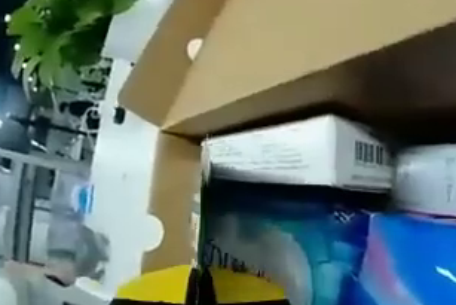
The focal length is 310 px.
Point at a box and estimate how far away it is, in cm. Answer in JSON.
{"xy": [329, 151], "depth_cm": 10.9}
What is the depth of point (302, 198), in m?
0.14
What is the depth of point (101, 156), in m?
1.30
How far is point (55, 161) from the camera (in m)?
2.13
